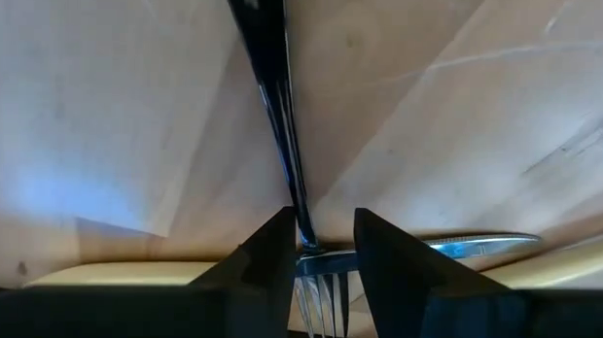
As far as I can tell, the black fork seen at column 278, row 120 is 8.2cm from the camera.
From where the picture was taken, the spot at pixel column 303, row 147 is about 8.9cm away.
Seen from the camera, the cream-handled knife seen at column 474, row 249 lies further off than the spot at pixel column 528, row 292 by about 9.0cm.
Measured in 3D, the distance from the spot at pixel column 303, row 147 to the cream-handled knife seen at column 474, row 249 is 8.9cm.
